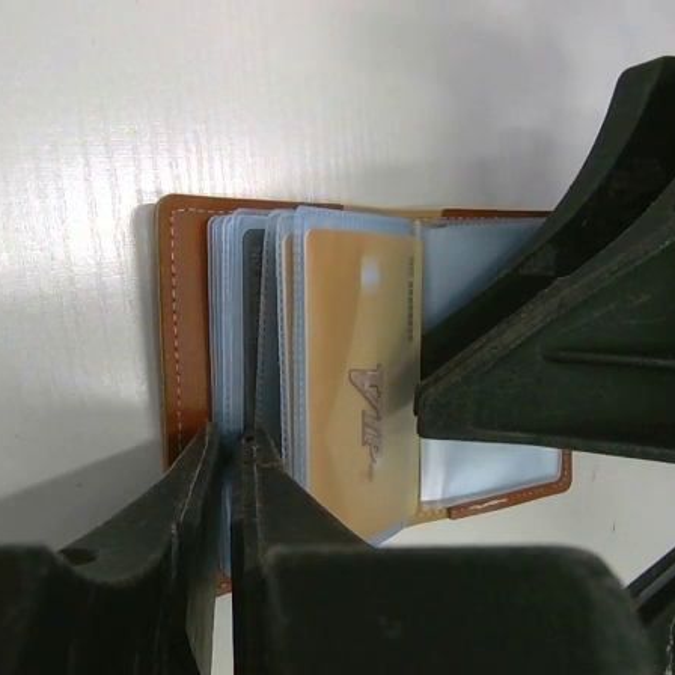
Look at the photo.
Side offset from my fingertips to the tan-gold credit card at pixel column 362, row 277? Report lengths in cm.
Maybe 3.5 cm to the right.
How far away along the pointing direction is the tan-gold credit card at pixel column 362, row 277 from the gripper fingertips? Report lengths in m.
0.046 m from the fingertips.
